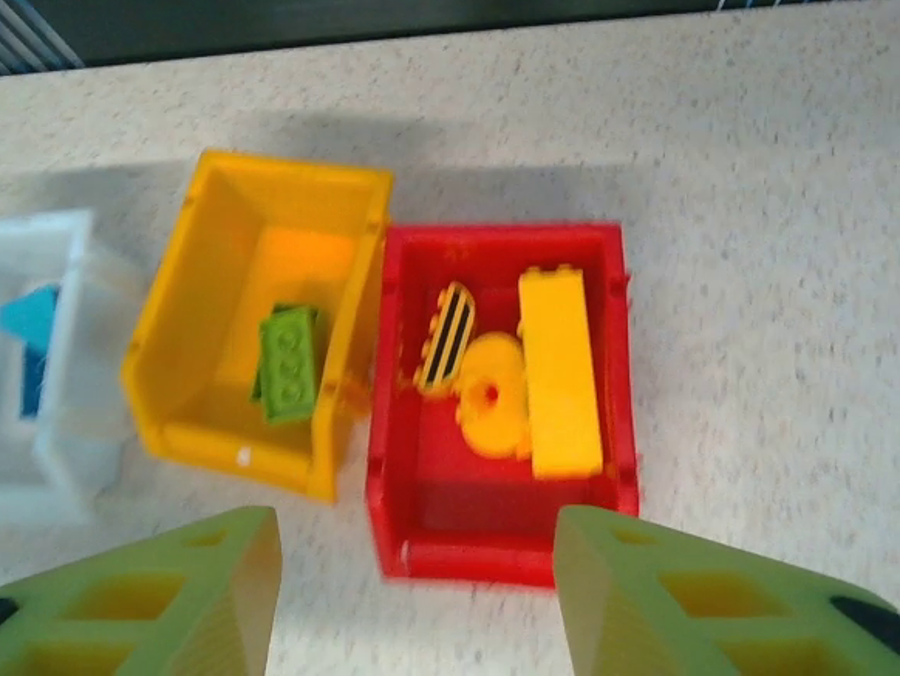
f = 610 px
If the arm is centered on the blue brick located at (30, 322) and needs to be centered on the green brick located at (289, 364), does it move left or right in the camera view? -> right
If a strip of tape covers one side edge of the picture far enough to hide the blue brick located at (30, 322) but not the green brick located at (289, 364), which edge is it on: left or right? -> left
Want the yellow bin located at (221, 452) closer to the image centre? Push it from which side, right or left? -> left
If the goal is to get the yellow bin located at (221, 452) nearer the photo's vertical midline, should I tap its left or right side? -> left
